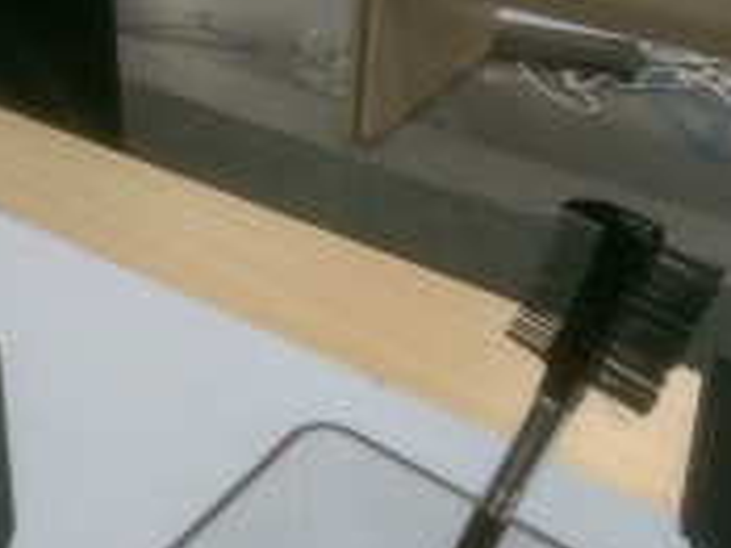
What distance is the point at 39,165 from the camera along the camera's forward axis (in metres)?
0.469

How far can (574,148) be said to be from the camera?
1911mm

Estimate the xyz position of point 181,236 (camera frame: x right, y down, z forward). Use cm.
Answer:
(-8.8, -1.8, 42.6)

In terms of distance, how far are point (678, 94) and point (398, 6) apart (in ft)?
2.425

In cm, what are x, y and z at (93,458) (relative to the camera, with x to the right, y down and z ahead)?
(-8.9, 6.0, 28.6)

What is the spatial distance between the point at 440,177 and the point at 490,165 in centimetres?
11.1

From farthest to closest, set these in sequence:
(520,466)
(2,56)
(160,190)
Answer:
(2,56)
(160,190)
(520,466)

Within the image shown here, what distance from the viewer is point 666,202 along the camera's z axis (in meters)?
1.766

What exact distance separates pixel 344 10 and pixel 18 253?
6.928 ft

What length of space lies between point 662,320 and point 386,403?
192 mm

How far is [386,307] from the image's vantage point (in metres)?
0.395

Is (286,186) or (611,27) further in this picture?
(286,186)

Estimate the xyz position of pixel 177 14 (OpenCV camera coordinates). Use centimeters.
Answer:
(-49.5, -67.4, 237.5)

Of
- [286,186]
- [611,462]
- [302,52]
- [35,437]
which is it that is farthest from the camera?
[302,52]

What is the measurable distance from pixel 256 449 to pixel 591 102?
1901 mm

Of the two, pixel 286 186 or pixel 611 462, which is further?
pixel 286 186

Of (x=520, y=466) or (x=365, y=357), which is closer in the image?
(x=520, y=466)

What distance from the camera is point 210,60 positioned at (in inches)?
84.75

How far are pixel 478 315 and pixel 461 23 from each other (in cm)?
171.6

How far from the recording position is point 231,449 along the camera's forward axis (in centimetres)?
29.4

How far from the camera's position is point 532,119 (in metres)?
2.001

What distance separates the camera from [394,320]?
0.388 metres

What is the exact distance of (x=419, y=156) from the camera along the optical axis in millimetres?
1848
